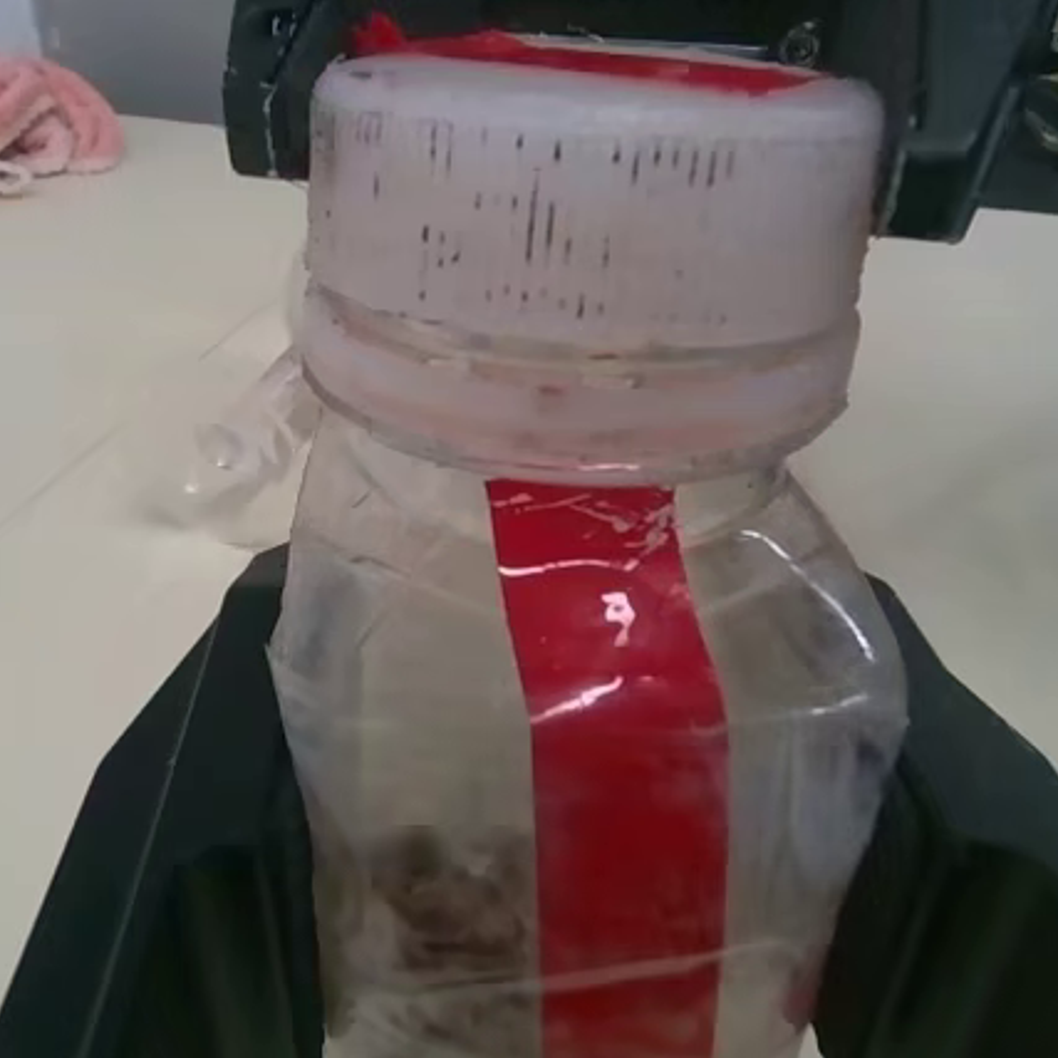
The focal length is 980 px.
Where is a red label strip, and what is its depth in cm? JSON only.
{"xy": [610, 766], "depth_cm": 5.7}
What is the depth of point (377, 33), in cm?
7.5
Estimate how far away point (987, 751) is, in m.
0.062
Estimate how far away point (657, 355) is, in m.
0.057
